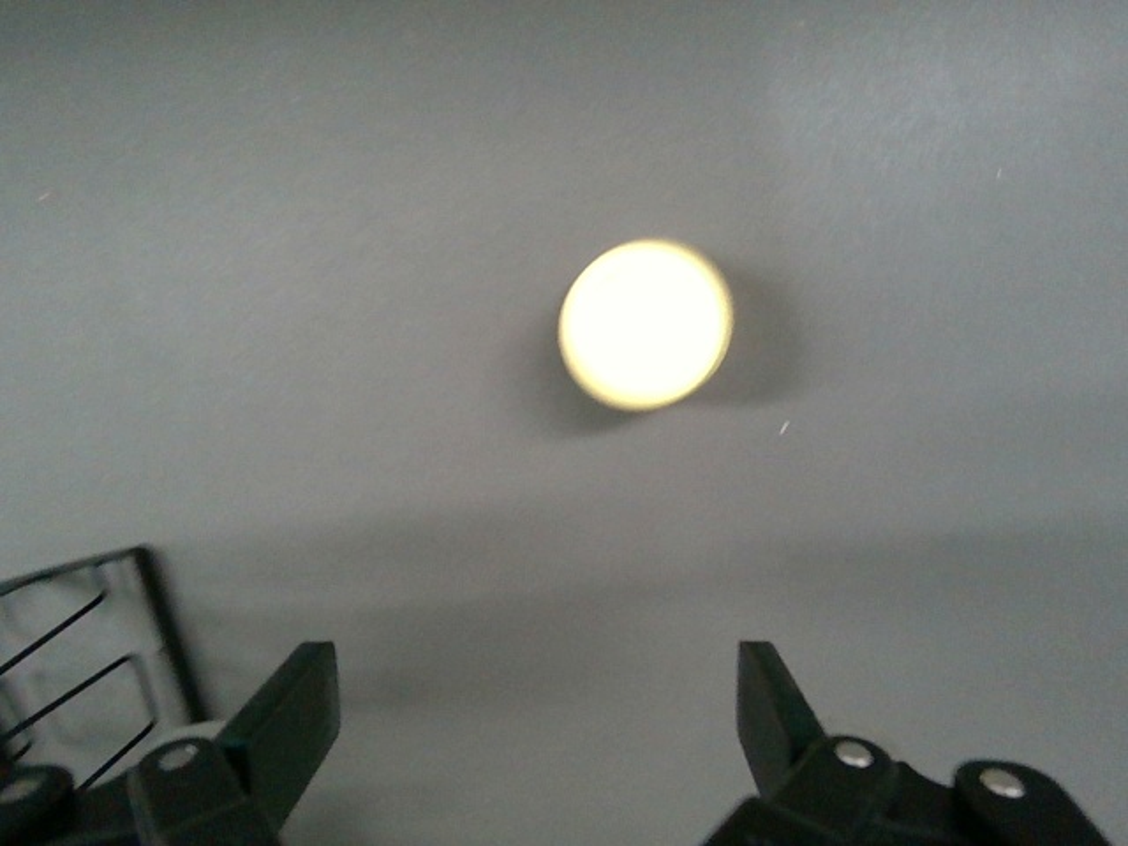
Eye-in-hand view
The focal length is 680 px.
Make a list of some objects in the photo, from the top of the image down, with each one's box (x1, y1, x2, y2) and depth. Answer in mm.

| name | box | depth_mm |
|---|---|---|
| round white object | [559, 240, 733, 411] | 239 |
| black wire rack | [0, 546, 210, 788] | 381 |

